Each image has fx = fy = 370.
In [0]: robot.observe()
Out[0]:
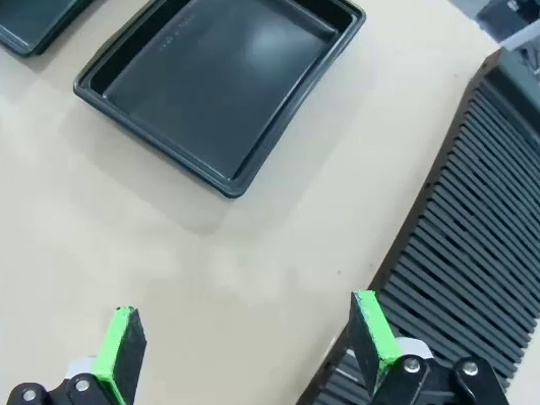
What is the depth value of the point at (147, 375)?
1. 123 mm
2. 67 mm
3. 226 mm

3. 226 mm

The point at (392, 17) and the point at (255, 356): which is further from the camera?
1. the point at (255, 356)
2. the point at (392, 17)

2. the point at (392, 17)

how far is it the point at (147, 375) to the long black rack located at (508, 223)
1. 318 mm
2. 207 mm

1. 318 mm

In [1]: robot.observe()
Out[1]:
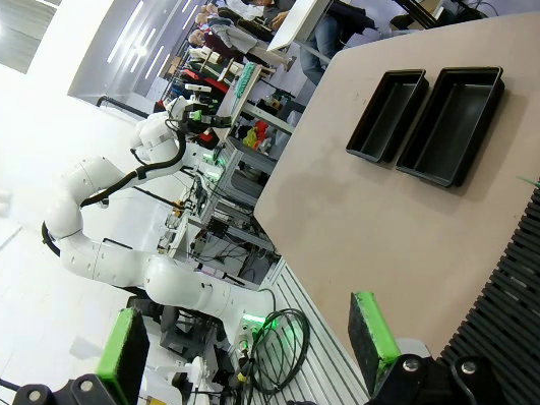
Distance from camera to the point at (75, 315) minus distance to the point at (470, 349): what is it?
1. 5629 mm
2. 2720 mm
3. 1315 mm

2. 2720 mm

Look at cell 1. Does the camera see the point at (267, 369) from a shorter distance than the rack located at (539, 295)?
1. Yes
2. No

2. No

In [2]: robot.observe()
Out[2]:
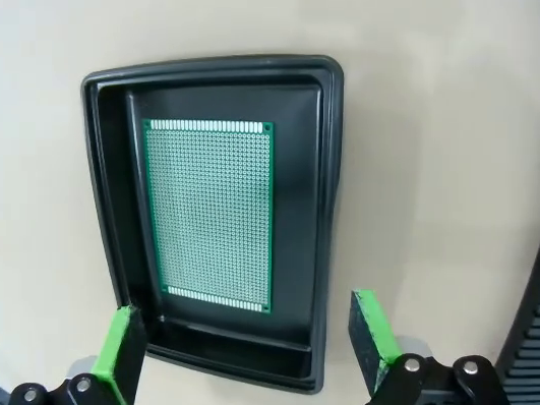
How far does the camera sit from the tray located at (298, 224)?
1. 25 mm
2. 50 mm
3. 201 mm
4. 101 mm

3. 201 mm

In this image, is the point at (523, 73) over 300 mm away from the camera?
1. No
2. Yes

1. No

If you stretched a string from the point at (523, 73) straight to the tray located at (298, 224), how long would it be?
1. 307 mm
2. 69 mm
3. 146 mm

3. 146 mm

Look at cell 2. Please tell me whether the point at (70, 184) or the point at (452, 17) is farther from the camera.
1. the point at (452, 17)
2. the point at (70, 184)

2. the point at (70, 184)

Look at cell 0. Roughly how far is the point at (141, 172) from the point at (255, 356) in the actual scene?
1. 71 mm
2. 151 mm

2. 151 mm

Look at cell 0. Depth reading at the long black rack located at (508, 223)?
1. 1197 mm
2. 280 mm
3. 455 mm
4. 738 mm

2. 280 mm

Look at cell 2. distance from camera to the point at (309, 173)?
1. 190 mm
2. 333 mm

1. 190 mm

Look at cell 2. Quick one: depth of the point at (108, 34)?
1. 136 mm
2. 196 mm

2. 196 mm

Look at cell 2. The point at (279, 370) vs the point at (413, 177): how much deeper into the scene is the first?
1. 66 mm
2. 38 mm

2. 38 mm

